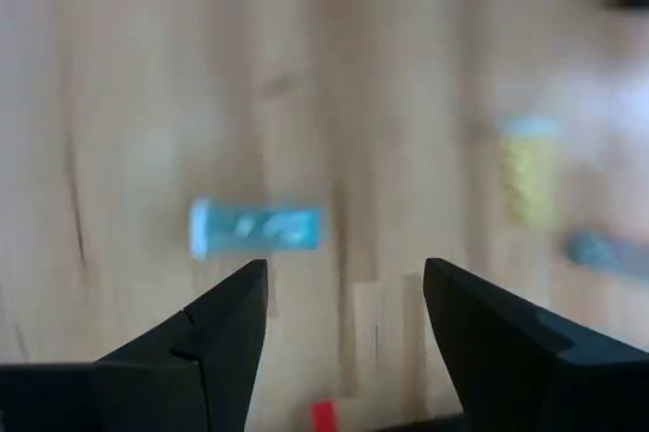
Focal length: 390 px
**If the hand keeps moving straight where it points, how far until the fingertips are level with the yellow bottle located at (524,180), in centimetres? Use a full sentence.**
Ignoring sideways offset, the yellow bottle located at (524,180) is ahead of the fingertips along the gripper's pointing direction by 13.4 centimetres.

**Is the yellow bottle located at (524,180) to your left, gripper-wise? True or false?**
false

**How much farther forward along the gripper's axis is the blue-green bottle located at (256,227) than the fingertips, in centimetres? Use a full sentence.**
The gripper's remaining advance to be level with the blue-green bottle located at (256,227) is 9.7 centimetres.

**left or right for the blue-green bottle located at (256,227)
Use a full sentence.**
From the hand's current position, the blue-green bottle located at (256,227) is to the left.

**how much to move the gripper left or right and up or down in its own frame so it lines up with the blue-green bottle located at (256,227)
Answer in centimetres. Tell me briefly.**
Move 4.4 centimetres to the left and 2.5 centimetres down.

